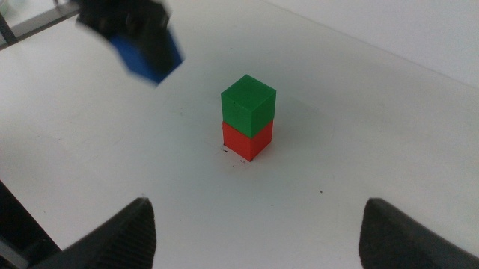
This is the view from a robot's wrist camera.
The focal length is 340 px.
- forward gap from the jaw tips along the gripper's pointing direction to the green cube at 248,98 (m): 0.30
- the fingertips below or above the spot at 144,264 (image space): above
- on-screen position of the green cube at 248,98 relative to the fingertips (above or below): above
